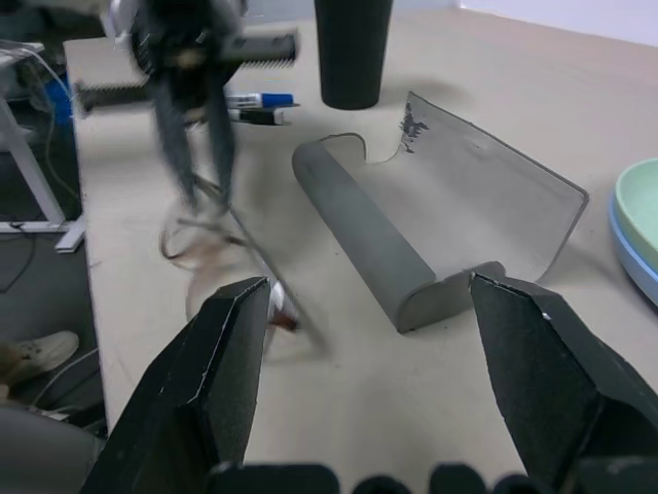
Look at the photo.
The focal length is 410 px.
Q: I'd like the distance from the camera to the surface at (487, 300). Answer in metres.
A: I'd estimate 0.096 metres.
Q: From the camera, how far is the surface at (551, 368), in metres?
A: Its depth is about 0.069 metres.
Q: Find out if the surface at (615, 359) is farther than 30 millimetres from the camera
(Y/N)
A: Y
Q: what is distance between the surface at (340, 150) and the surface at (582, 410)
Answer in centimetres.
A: Looks like 22.1 centimetres.
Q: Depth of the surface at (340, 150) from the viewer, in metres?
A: The camera is 0.263 metres from the surface at (340, 150).
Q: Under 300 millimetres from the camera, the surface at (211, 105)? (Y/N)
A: Y
